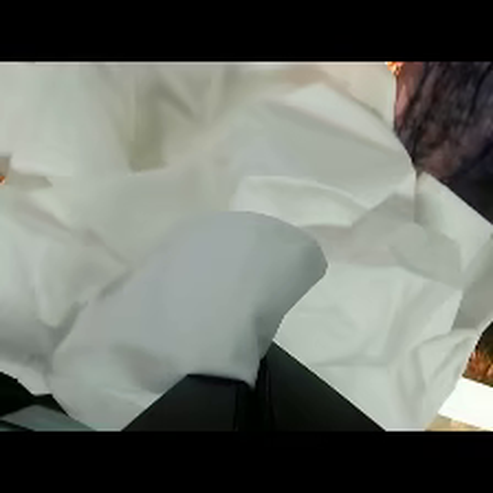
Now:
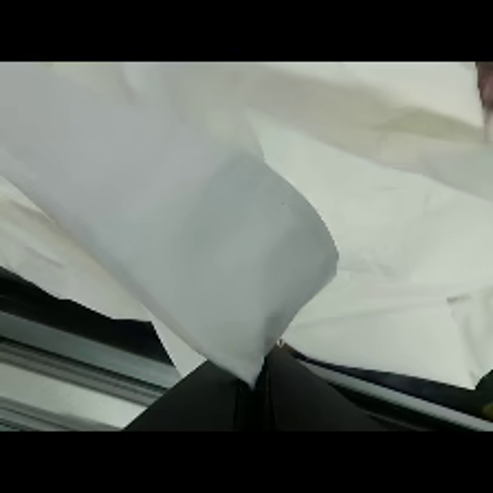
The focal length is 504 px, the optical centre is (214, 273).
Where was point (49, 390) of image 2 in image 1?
out of view
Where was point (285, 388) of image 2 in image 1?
on the gripper
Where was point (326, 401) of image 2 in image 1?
on the gripper
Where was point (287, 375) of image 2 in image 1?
on the gripper
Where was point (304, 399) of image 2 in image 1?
on the gripper
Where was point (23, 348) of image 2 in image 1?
out of view
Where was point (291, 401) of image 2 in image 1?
on the gripper
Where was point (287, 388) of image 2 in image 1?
on the gripper
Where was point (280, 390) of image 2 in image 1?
on the gripper
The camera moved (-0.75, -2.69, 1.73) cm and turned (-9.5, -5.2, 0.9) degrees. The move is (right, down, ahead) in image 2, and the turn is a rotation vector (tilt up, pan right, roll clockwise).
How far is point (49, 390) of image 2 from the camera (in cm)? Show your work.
Match in image 1: out of view, so can't triangulate
Estimated depth ≈ 45.1 cm
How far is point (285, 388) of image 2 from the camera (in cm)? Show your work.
Match in image 1: it moves with the camera, so can't triangulate
Estimated depth ≈ 12.4 cm
